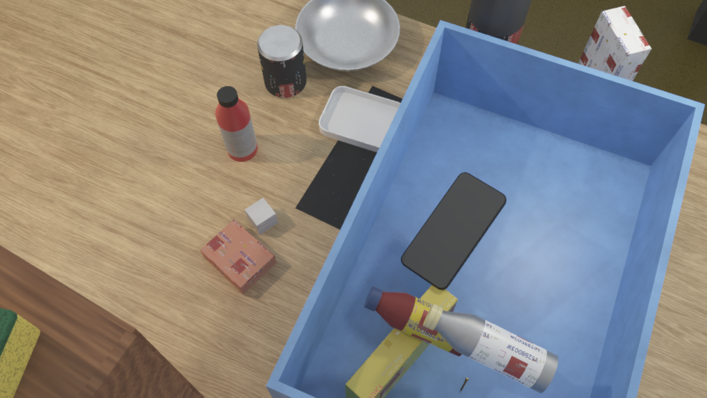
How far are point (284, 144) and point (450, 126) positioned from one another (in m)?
0.28

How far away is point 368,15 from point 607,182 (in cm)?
51.4

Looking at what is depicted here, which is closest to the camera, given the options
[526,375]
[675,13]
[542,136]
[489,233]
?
[526,375]

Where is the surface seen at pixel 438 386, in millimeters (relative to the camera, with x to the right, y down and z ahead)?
(119, 263, 961)

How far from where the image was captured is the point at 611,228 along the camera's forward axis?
3.512 feet

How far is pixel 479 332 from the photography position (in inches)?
32.21

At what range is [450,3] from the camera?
7.191ft

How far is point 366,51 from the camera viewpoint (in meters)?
1.23

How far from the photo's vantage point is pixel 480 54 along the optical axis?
106.0cm

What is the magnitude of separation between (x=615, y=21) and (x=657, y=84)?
45.34 inches

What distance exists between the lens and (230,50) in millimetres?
1237

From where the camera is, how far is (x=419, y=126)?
1.16 m

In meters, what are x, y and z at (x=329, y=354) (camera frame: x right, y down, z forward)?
(-0.035, 0.224, 0.982)

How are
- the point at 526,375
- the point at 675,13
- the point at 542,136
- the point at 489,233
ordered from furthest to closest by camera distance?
1. the point at 675,13
2. the point at 542,136
3. the point at 489,233
4. the point at 526,375

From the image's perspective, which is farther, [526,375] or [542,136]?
[542,136]

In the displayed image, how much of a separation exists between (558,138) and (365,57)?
364 mm

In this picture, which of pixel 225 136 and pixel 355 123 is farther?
pixel 355 123

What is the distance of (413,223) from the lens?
107.6 cm

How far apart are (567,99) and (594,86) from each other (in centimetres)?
5.5

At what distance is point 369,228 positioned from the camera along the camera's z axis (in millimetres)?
1052

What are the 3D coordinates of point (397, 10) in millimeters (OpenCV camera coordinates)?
(140, -600, 2179)

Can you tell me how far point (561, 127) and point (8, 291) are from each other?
911 millimetres

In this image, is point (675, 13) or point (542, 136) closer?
point (542, 136)
